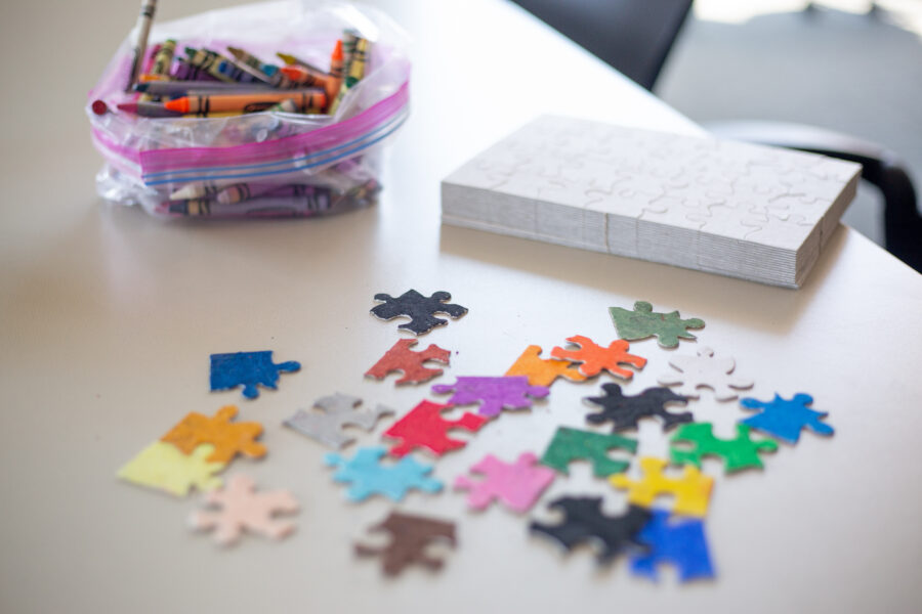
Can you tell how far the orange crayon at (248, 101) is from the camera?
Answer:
71.1cm
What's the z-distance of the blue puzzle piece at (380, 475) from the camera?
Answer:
52.0cm
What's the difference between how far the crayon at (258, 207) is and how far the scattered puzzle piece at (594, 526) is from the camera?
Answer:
23.4cm
